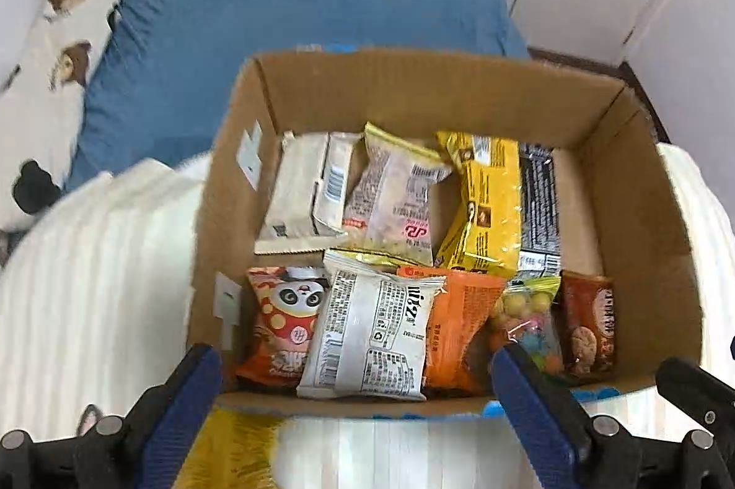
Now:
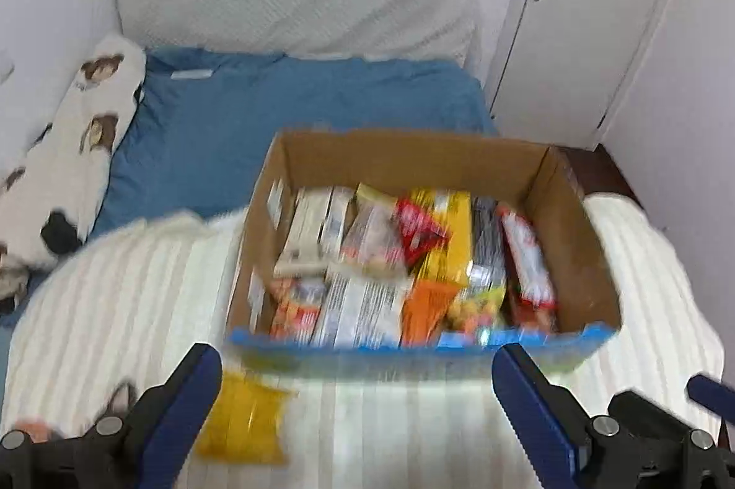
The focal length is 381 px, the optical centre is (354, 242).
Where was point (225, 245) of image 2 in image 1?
[190, 217]
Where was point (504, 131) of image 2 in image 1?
[524, 38]
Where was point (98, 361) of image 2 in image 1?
[62, 374]
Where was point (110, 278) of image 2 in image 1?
[63, 267]
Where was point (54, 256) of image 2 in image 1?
[30, 214]
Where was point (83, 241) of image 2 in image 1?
[60, 191]
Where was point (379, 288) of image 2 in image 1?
[398, 290]
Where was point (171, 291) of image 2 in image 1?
[130, 283]
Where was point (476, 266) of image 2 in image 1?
[528, 245]
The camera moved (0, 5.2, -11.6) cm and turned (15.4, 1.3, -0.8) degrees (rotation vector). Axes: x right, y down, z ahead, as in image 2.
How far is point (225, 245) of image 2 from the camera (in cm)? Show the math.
Same point in image 1: (190, 217)
Lens distortion: too large to triangulate
Depth ≈ 42.4 cm
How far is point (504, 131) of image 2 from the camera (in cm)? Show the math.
Same point in image 1: (524, 38)
Lens distortion: too large to triangulate
Depth ≈ 193.2 cm
